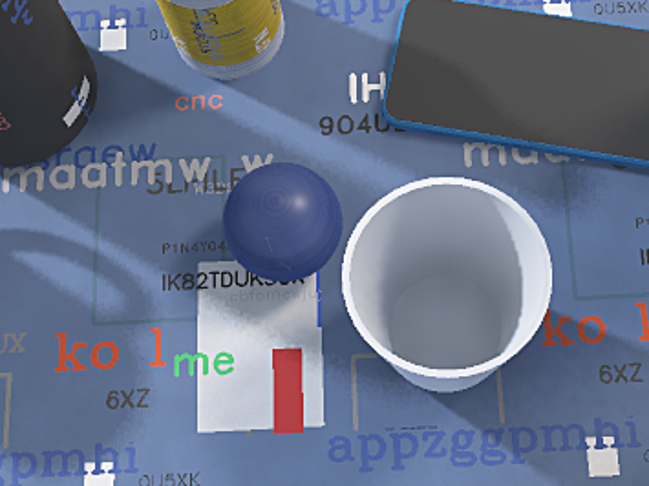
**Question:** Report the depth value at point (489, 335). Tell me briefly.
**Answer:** The distance between the lens and point (489, 335) is 56.0 cm.

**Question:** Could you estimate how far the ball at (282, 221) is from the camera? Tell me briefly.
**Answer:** The camera is separated from the ball at (282, 221) by 53.3 cm.

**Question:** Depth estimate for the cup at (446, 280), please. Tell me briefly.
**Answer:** The camera sees the cup at (446, 280) at a depth of 57.0 cm.

